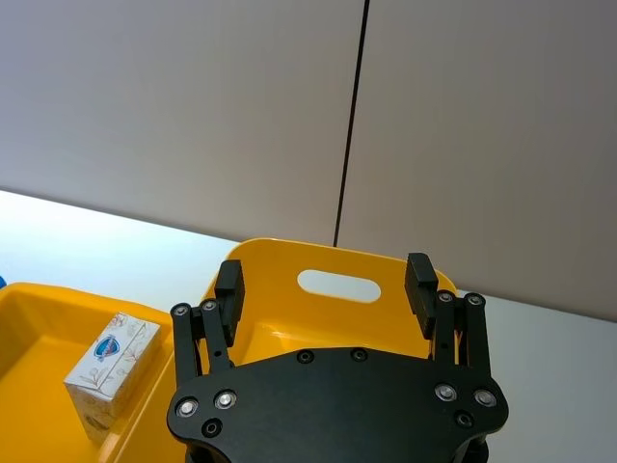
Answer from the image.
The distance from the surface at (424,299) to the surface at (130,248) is 444mm.
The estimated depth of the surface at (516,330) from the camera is 426mm.
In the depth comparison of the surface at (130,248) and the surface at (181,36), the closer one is the surface at (181,36).
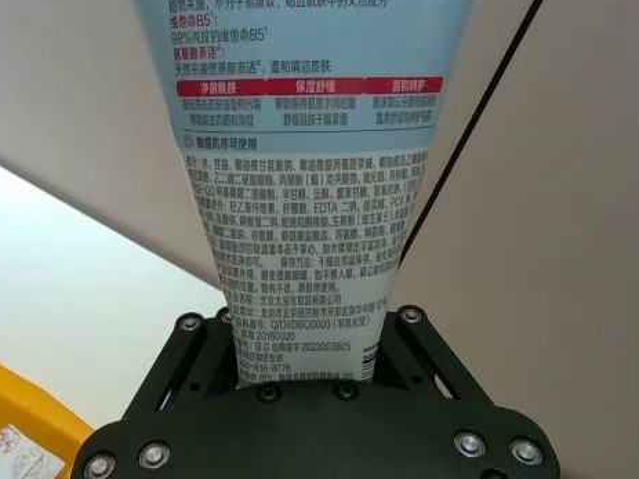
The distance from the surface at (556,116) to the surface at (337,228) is 219mm.
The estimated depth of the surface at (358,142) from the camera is 93mm.
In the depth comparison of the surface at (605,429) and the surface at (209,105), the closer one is the surface at (209,105).
